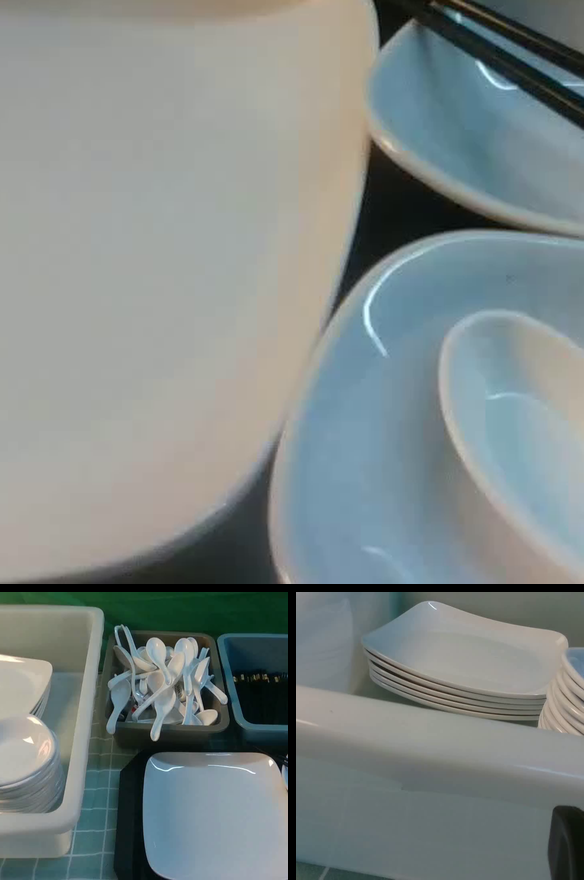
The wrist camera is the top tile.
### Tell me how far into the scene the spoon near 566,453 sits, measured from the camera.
25.2 cm

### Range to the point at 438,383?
26.5 cm

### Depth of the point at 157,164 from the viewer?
33.8 cm

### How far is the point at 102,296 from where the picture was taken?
30.3 cm

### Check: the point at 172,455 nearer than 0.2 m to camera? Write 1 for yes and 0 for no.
0

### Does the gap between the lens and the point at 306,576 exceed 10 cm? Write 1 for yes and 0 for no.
1

